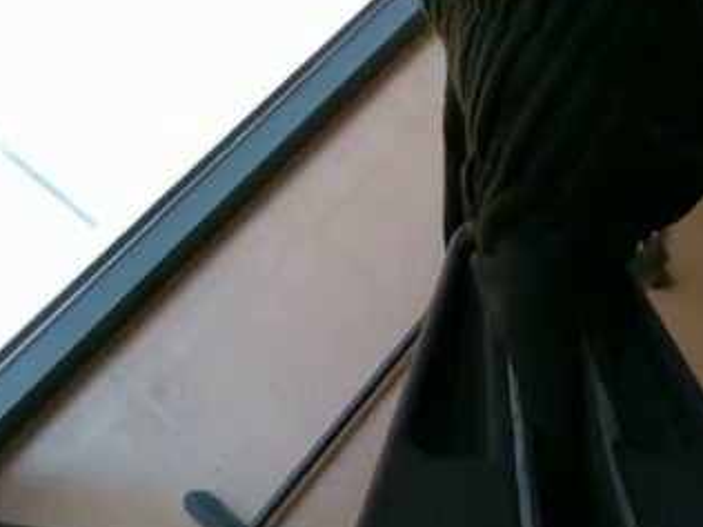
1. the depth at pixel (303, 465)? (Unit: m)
Around 1.209 m.
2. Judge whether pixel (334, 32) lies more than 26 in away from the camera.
Yes
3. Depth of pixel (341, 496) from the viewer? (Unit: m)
Looks like 1.183 m.
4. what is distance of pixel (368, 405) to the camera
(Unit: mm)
Somewhere near 1231 mm.
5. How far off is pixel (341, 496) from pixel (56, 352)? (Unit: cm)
Close to 57.6 cm.
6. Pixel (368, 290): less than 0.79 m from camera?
No
